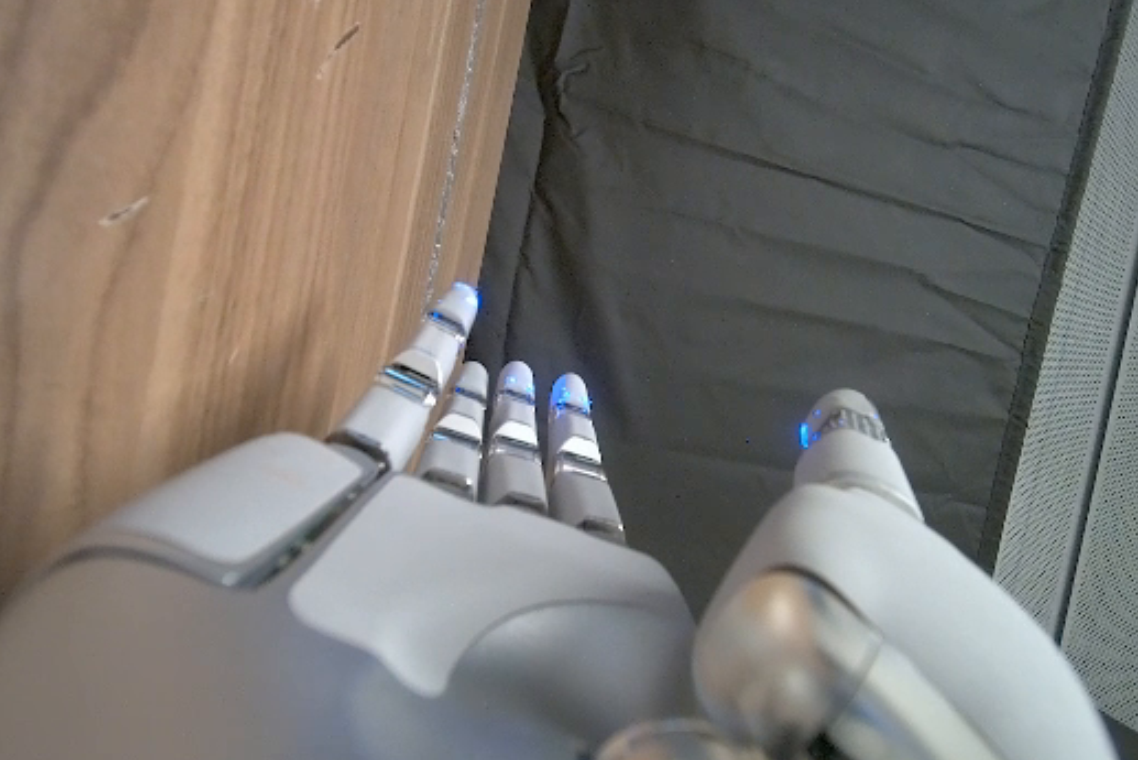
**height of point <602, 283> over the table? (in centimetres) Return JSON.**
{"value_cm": 15.9}

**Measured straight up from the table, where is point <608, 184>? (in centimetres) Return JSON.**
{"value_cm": 14.1}

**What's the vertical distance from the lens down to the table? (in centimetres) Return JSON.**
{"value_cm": 8.7}

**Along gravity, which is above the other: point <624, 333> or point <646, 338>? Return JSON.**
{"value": "point <646, 338>"}

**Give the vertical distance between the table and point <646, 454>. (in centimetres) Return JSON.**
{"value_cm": 26.3}

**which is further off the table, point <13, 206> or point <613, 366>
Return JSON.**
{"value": "point <613, 366>"}

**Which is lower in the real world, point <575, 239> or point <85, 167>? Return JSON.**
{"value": "point <85, 167>"}

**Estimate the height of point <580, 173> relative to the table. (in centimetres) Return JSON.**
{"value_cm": 10.2}

